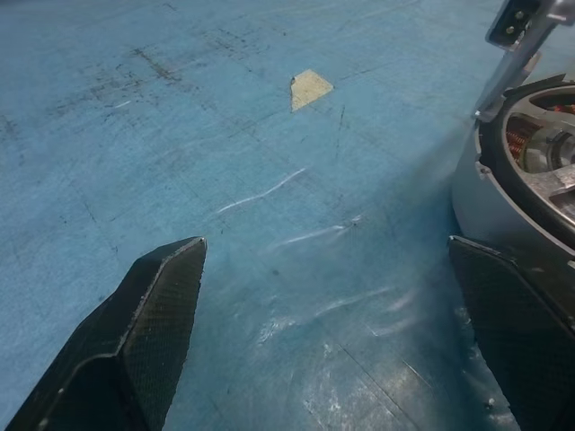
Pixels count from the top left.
the surface at [147, 80] camera depth (mm)	199
the housing wall near [475, 183] distance from the surface at [63, 271] (mm)	137
which farther the surface at [8, 361] vs the surface at [122, 94]	surface at [122, 94]
the housing wall near [475, 183] observed depth (mm)	102
the surface at [405, 404] distance from viewpoint (mm)	90
distance between the surface at [122, 94] and the surface at [535, 27] (mm)	185
